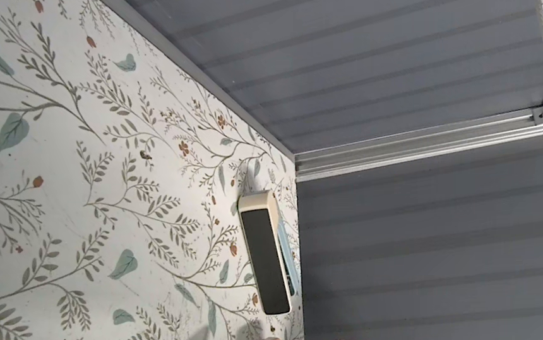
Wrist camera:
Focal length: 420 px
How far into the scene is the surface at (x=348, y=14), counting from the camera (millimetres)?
471 mm
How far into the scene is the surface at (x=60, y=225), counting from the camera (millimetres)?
315 mm
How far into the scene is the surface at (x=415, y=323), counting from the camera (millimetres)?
653 mm
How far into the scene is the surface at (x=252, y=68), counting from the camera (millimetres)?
560 mm
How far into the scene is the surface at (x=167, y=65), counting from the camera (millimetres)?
465 mm
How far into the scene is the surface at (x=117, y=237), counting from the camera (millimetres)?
359 mm
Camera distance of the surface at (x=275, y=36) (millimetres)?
506 mm
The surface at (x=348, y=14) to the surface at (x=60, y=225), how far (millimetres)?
336 mm
